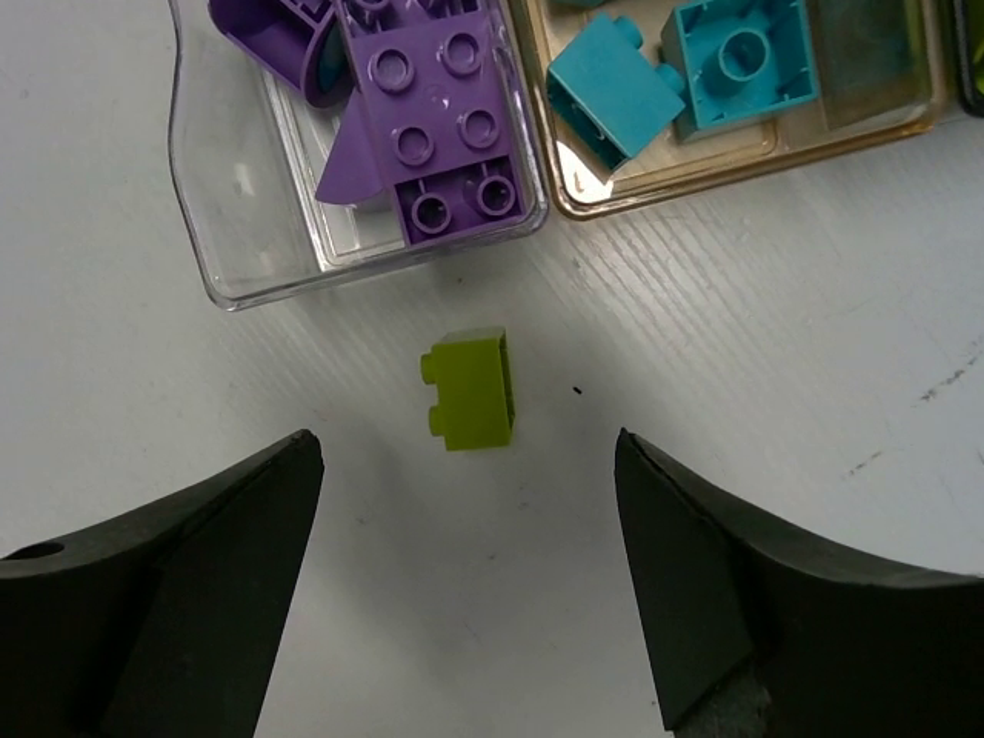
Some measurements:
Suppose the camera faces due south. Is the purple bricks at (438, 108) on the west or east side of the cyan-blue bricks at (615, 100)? east
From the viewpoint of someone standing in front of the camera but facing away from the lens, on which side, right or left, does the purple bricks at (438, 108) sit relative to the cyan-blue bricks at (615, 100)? left
